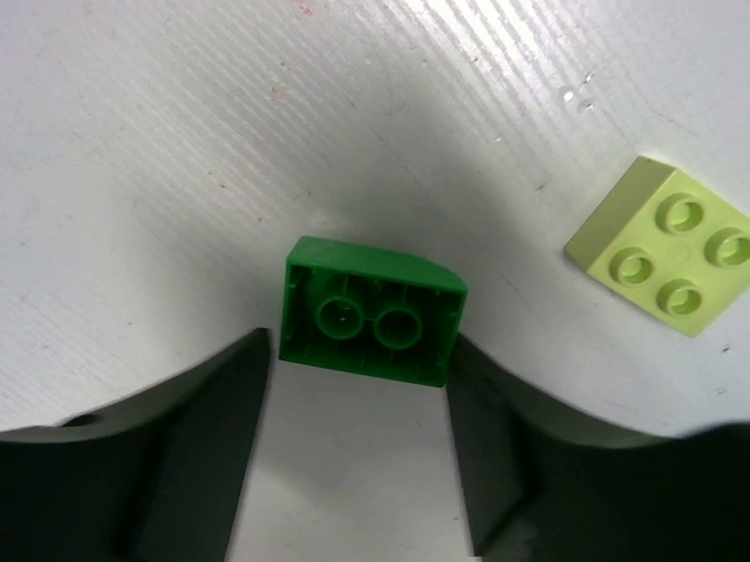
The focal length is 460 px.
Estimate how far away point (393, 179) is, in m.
0.129
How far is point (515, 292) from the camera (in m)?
0.140
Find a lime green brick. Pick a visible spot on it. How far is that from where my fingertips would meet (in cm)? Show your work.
Where the fingertips would meet: at (355, 339), depth ≈ 14.9 cm
Lime green brick: at (665, 242), depth ≈ 11.2 cm
Ahead = object depth - fingertip depth = 11.2 - 14.9 = -3.7 cm
Right of the fingertips ≈ 7.8 cm
Down from the fingertips ≈ -2.8 cm
Straight-line distance = √(ahead² + right² + down²) = √((-3.7)² + 7.8² + (-2.8)²) = 9.1 cm
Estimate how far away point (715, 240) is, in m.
0.109
